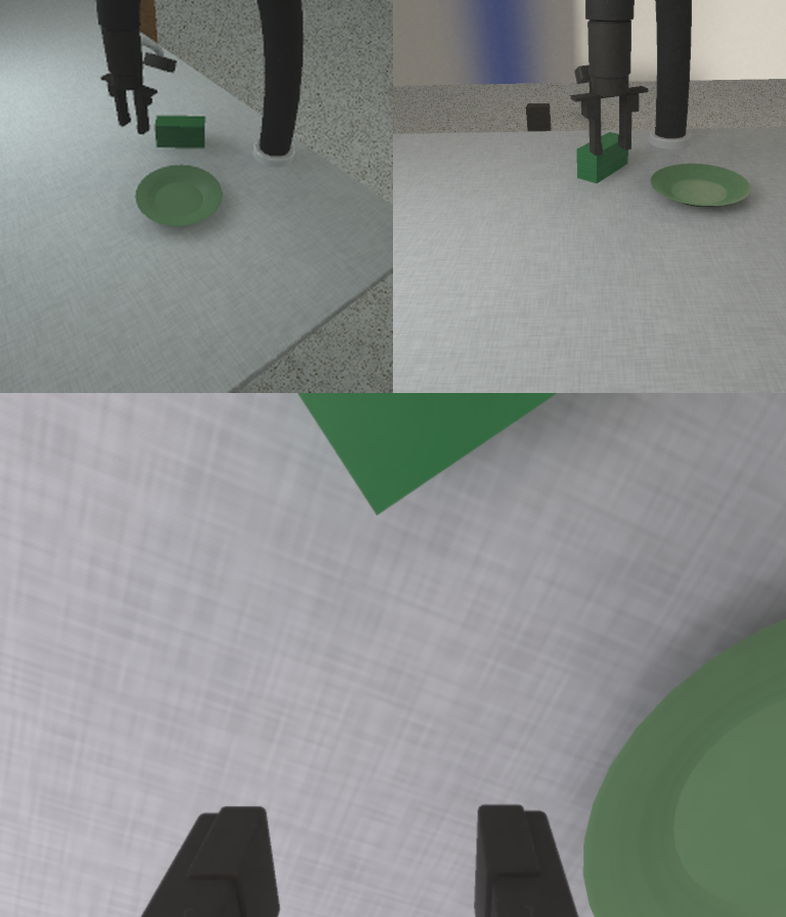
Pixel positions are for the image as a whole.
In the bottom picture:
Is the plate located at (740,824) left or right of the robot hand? With the gripper as reference, the plate located at (740,824) sits to the right.
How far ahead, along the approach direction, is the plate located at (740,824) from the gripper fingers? Ignoring sideways offset, the plate located at (740,824) is ahead of the fingertips along the tool axis by 8.4 cm.
